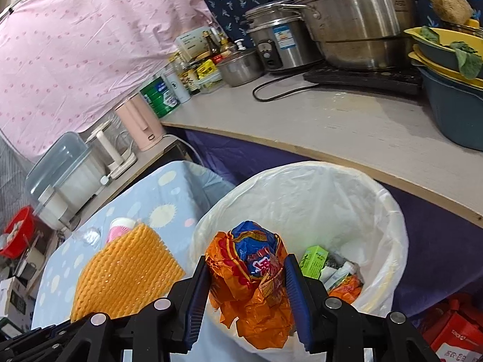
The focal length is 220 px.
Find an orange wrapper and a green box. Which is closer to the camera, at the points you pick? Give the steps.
Orange wrapper: at (247, 290), depth ≈ 10.3 cm
Green box: at (315, 256), depth ≈ 38.8 cm
Depths: 10.3 < 38.8
Answer: orange wrapper
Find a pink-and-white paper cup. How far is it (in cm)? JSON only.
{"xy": [121, 226], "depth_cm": 35.2}
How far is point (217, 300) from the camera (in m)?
0.112
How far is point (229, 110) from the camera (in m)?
0.567
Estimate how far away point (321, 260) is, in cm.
38.9
